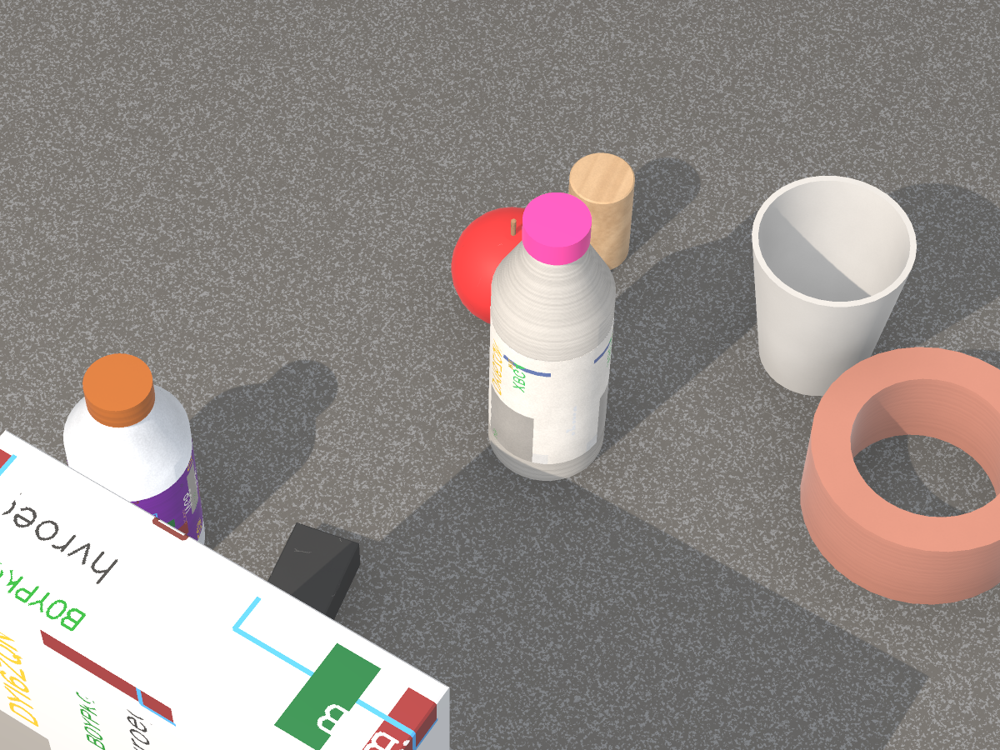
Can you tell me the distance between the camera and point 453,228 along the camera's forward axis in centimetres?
139.6

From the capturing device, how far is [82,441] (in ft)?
3.932

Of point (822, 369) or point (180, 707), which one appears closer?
point (180, 707)

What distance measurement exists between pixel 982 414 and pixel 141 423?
0.396m

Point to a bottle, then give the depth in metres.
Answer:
(136, 442), 1.191 metres

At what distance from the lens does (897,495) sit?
131.0 centimetres

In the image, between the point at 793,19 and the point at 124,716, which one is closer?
the point at 124,716

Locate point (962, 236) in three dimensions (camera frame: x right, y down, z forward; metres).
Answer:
(0.235, -0.071, 1.398)

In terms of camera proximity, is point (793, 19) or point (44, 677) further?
point (793, 19)

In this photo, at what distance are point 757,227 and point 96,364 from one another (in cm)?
31.8

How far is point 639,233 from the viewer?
1.396 m

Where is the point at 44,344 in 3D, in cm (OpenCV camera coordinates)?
(-22.4, -1.5, 135.2)

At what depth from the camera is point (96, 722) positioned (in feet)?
3.170

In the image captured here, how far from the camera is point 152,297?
1.369 metres

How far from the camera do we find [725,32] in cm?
147.3

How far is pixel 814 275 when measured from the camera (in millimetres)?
1350

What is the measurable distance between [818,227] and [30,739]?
0.492m

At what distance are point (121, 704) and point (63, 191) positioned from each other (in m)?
0.520
